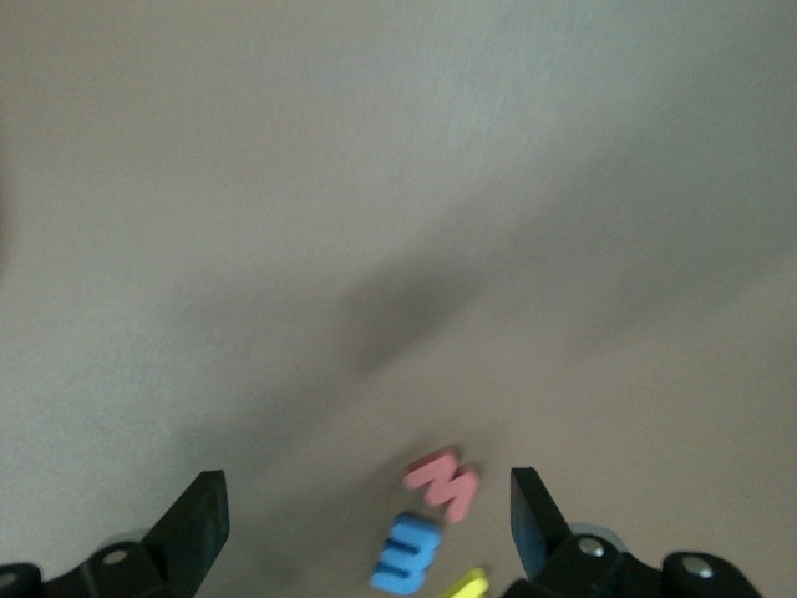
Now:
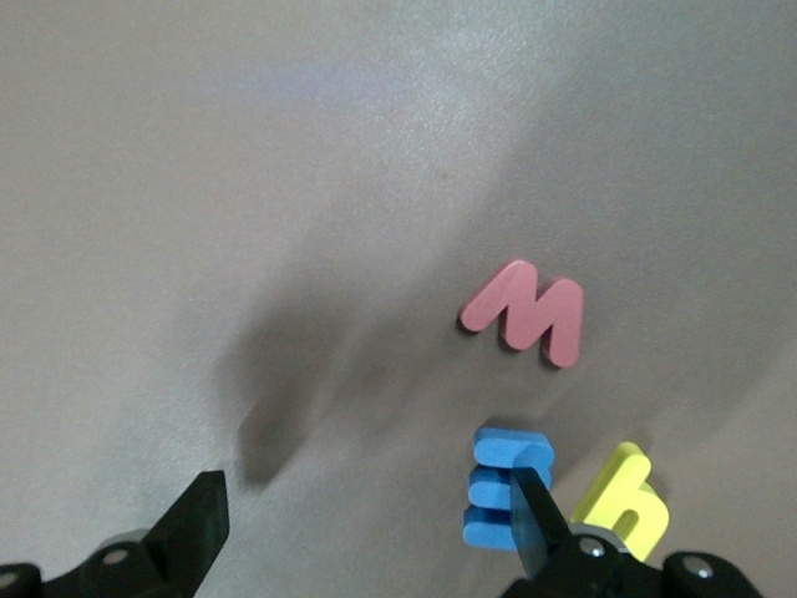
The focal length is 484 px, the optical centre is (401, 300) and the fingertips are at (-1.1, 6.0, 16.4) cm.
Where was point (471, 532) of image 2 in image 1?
[376, 578]
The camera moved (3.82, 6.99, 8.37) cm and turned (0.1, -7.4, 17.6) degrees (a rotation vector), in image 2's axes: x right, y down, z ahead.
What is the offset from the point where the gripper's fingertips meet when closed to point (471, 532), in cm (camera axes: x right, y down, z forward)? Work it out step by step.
Match in image 1: (376, 578)
Lens distortion: small
Without the rotation = (376, 578) rotated by (-0.1, 7.4, -17.6) degrees = (524, 568)
Parallax in x = 524 - 471 = 53 px
Pixels from centre = 524 - 401 = 123 px
Depth = (focal length × move right - pixels from centre × move ahead) / parallax = (484 × 3.82 - 123 × 8.37) / 53 = (1848.88 - 1029.51) / 53 = 819.37 / 53 = 15.5 cm
Right of the camera = (x - centre x) × depth / focal length = (471 - 401) × 15.5 / 484 = 2.2 cm
Down from the camera = (y - centre y) × depth / focal length = (532 - 300) × 15.5 / 484 = 7.4 cm
Offset = (right, down, depth) - fingertips = (2.2, 7.4, 15.5) - (-1.1, 6.0, 16.4) = (3.3, 1.4, -0.9) cm
Between the fingers? maybe
